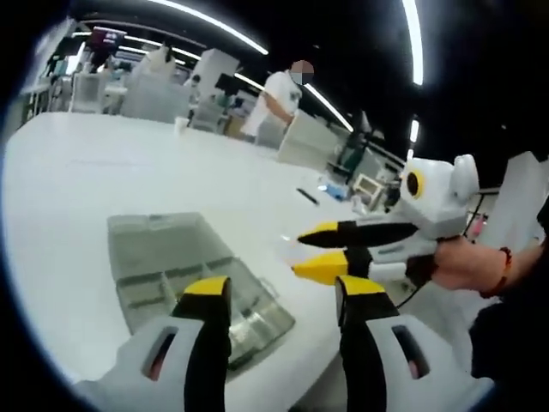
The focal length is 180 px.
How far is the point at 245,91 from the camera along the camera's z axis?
4.382 metres

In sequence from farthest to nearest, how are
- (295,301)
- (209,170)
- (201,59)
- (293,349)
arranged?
(201,59) > (209,170) > (295,301) > (293,349)

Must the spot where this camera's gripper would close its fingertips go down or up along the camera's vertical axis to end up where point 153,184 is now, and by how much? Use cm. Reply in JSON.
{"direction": "up", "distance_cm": 8.4}

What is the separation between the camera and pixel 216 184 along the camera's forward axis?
19.25 inches

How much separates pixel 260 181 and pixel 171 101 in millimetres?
888

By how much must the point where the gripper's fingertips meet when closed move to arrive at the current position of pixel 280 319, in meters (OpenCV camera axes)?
(0.000, 0.080, 0.044)

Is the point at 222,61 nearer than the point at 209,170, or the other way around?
the point at 209,170

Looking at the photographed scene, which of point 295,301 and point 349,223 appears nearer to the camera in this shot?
point 349,223

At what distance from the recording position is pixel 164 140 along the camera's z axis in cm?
59.4

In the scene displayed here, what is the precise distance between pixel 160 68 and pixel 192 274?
2.362 meters

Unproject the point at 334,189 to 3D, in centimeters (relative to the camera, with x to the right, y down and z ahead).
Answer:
(30.5, -6.3, 104.6)

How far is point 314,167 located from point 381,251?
1420mm

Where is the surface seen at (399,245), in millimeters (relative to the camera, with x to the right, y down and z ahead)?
(104, 40, 135)

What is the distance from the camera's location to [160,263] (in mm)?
179

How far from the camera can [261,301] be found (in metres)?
0.189

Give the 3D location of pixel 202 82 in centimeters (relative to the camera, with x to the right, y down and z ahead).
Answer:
(-220.6, -324.9, 395.9)

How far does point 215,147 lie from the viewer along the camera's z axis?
829 mm

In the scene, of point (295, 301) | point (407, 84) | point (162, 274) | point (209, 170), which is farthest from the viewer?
point (407, 84)

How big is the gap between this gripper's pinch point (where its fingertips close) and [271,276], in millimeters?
180

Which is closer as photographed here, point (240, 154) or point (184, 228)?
point (184, 228)

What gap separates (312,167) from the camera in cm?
148.5

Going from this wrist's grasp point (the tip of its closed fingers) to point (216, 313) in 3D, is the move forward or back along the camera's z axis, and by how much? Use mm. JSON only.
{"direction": "back", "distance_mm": 56}

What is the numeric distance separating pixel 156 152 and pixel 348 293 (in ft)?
2.052

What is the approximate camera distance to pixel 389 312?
6.1 centimetres

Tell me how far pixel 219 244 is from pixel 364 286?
21.7 cm

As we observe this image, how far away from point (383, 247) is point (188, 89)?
1.325 metres

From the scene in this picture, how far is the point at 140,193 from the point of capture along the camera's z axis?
0.287 meters
